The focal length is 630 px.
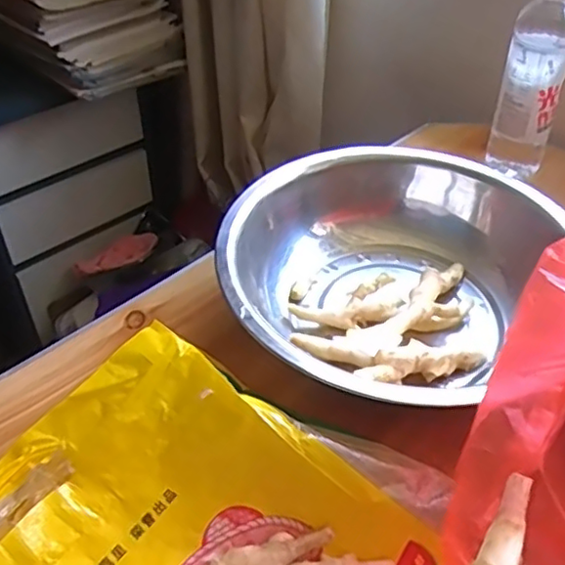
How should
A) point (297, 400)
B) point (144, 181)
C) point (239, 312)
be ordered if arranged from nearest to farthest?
point (239, 312) → point (297, 400) → point (144, 181)

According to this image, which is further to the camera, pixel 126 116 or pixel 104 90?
pixel 126 116

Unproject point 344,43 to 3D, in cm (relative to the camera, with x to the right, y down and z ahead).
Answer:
(9.9, -38.3, 98.8)

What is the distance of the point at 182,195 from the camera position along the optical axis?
1.233 m

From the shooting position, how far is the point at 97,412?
420 mm

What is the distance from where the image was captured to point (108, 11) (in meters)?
0.918

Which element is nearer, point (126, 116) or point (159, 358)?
point (159, 358)

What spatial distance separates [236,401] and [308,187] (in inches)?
9.60

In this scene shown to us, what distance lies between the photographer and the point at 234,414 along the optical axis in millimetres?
412

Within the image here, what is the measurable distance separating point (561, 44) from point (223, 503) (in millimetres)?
539

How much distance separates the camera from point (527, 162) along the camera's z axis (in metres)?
0.733

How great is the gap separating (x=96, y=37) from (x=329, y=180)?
53.0 cm

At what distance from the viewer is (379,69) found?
96.8 centimetres

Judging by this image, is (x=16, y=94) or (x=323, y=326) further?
(x=16, y=94)

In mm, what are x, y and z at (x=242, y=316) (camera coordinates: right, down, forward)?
(-28, 24, 451)

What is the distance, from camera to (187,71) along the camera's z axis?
1.044m

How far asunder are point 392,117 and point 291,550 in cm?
74.9

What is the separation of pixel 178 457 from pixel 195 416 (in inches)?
1.11

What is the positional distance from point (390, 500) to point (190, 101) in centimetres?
87.6

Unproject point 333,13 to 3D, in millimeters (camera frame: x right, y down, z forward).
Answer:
(81, -423, 967)

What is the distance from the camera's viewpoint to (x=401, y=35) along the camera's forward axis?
0.916 m

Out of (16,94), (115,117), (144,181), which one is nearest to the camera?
(16,94)

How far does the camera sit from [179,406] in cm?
42.5
